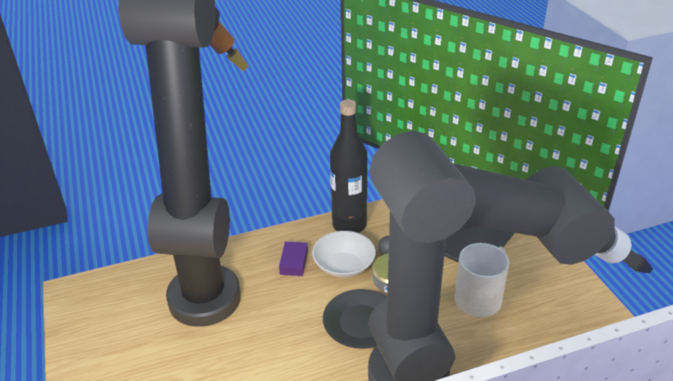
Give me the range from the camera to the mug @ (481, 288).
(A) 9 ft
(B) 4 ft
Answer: (B) 4 ft
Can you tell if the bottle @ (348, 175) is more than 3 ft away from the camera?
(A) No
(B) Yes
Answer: (B) Yes
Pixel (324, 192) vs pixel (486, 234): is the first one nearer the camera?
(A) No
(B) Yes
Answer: (A) No
